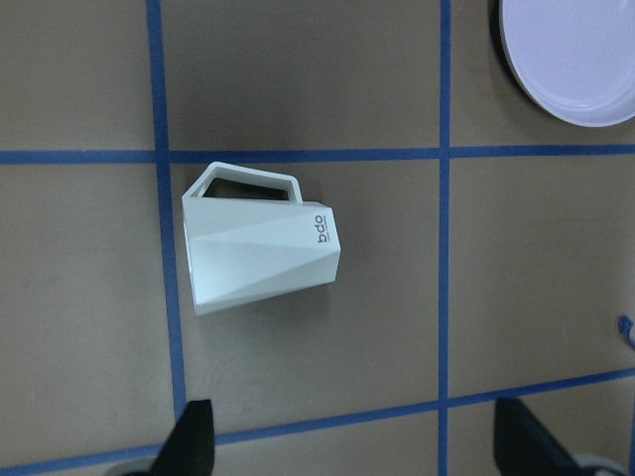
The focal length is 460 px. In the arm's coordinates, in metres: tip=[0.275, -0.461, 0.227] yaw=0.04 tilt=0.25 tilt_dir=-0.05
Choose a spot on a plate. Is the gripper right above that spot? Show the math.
Plate: pixel (570, 49)
Where the gripper would land: (277, 291)
Error right in the picture ≈ 0.285 m
Error up in the picture ≈ 0.197 m
Picture right, in the arm's axes = (cos(yaw), sin(yaw)) = (cos(0.04), sin(0.04)) = (0.999, 0.040)
Picture up, in the arm's axes = (-sin(yaw), cos(yaw)) = (-0.040, 0.999)
Move = error right * picture right + error up * picture up = 0.285 * (0.999, 0.040) + 0.197 * (-0.040, 0.999) = (0.277, 0.208) m
Goal = tip + move = (0.275, -0.461) + (0.277, 0.208) = (0.552, -0.253) m
Length of the move = sqrt(0.277^2 + 0.208^2) = 0.346 m
Lined up (within 0.02 m)? 0.346 >= 0.02, so no
